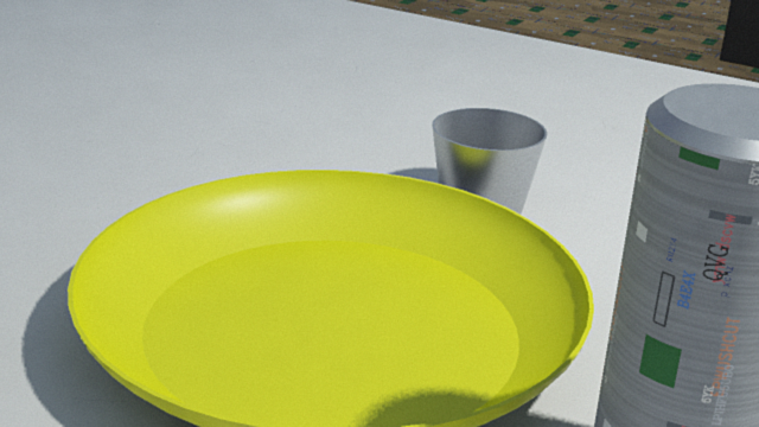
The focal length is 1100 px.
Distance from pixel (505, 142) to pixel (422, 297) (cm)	12.4
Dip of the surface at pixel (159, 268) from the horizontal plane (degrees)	35
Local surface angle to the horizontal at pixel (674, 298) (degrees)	90
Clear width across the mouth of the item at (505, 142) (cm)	5.3
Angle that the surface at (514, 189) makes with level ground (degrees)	79
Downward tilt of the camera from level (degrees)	26
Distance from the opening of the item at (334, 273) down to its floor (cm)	2.4
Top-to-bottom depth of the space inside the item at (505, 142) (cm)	4.0
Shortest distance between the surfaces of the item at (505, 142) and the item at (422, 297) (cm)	1.2
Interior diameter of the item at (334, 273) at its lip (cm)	19.7
